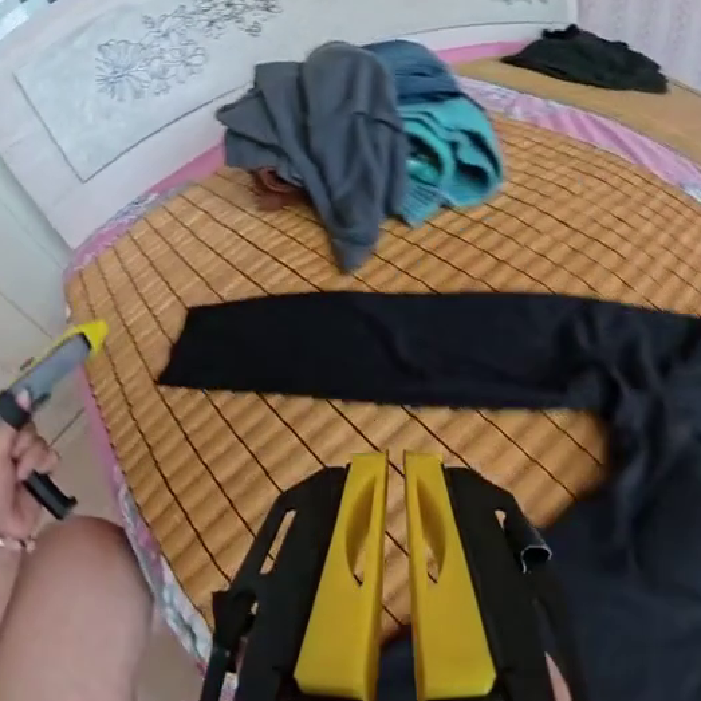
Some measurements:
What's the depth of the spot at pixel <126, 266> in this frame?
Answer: Around 60.2 centimetres.
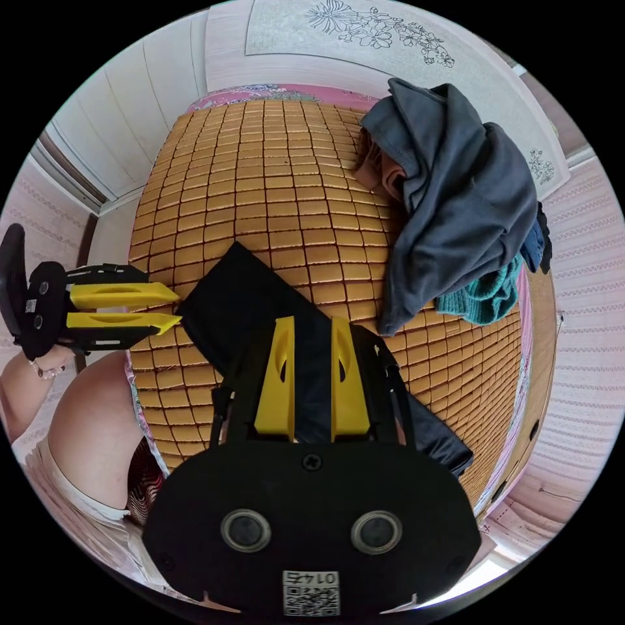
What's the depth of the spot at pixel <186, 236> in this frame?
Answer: Around 17.3 centimetres.
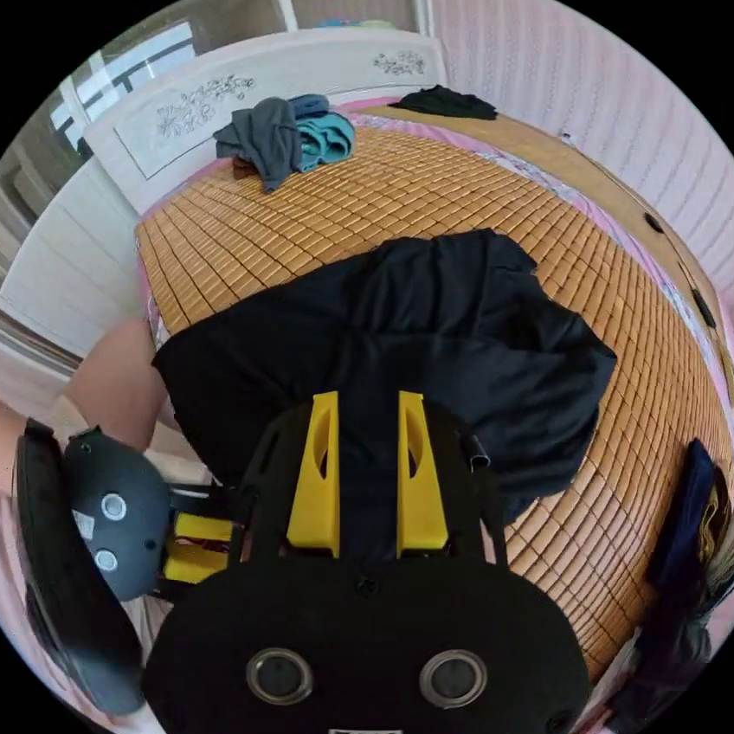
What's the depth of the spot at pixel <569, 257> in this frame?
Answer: Around 32.3 centimetres.
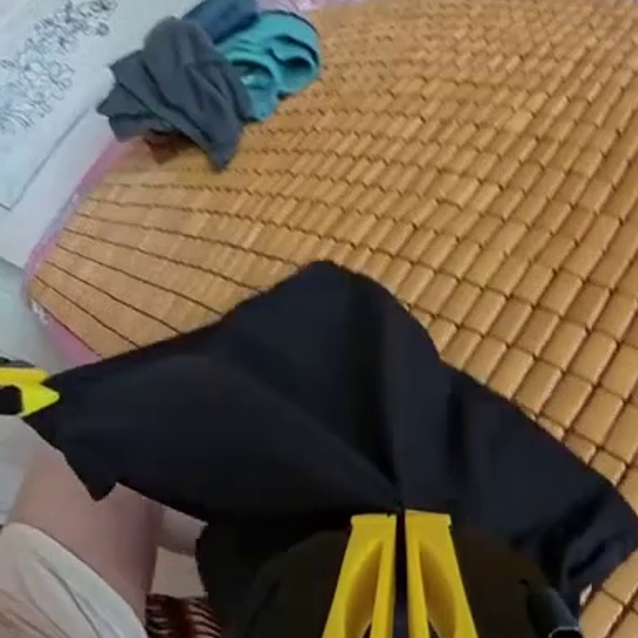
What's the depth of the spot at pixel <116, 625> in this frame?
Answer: Around 36.4 centimetres.
